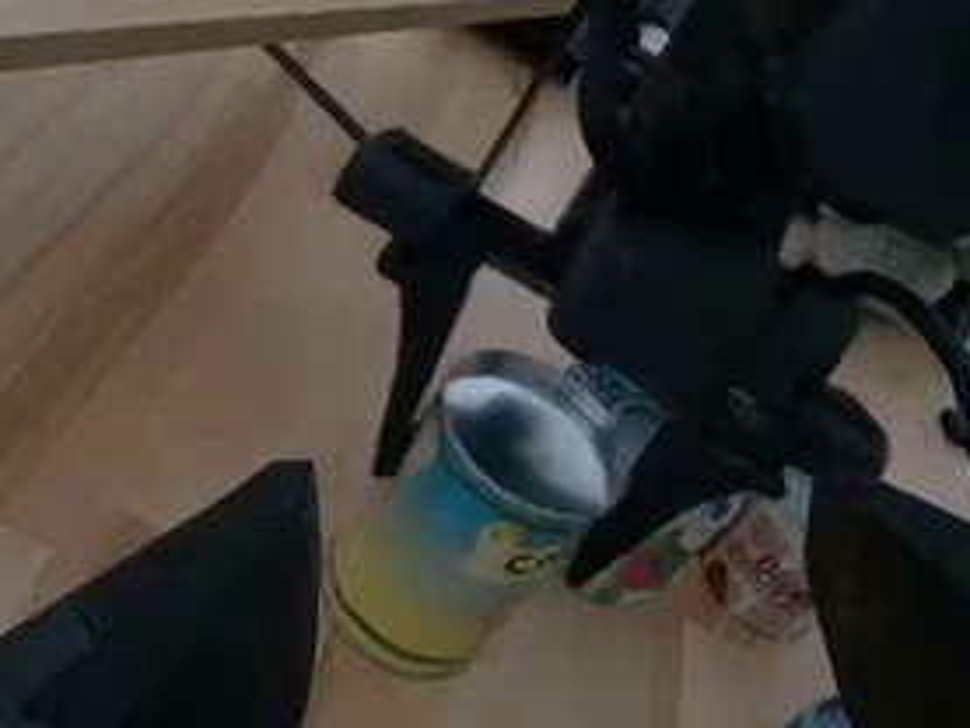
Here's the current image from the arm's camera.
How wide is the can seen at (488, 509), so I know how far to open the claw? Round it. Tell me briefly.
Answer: The span of the can seen at (488, 509) from edge to edge is 6 centimeters.
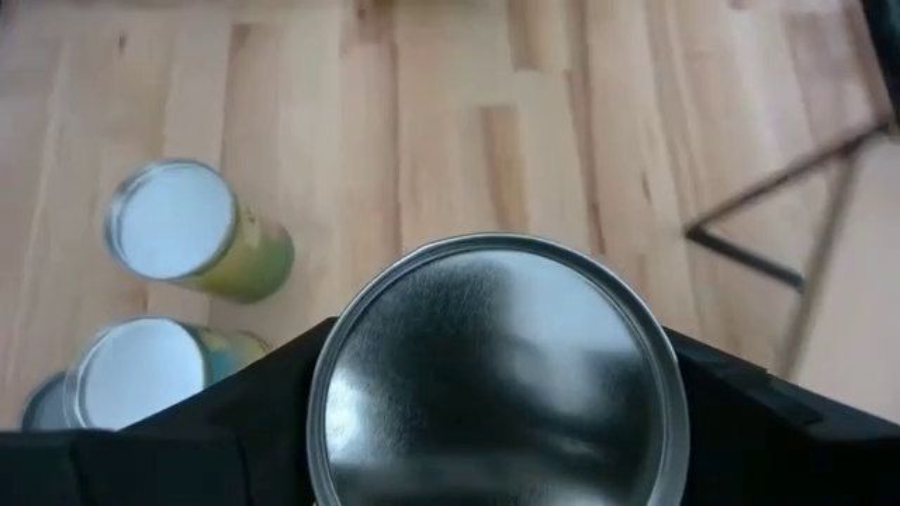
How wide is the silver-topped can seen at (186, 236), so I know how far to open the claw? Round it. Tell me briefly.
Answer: The span of the silver-topped can seen at (186, 236) from edge to edge is 6 centimeters.
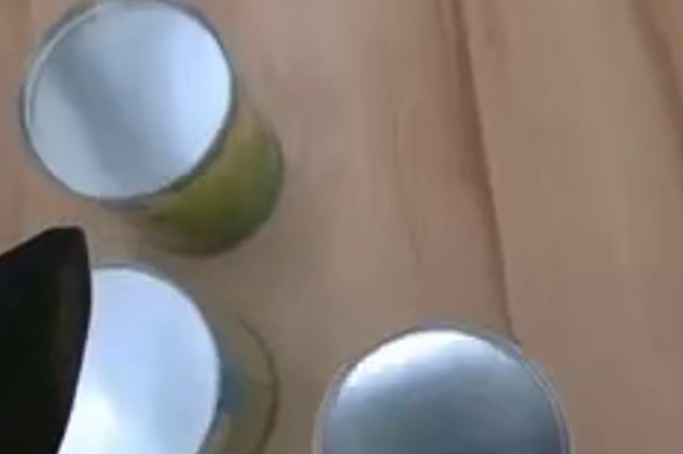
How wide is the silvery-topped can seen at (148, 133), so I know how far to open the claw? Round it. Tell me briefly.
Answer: The span of the silvery-topped can seen at (148, 133) from edge to edge is 6 centimeters.
